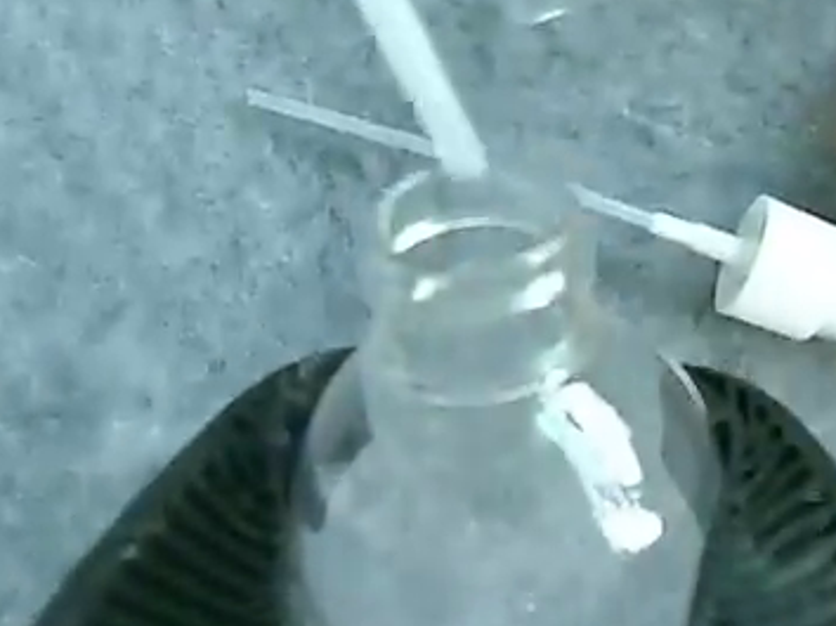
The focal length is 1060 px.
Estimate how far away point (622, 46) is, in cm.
22.1
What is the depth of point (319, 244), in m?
0.197
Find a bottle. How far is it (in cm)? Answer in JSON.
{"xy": [504, 506], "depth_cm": 10.0}
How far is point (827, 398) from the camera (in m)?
0.199
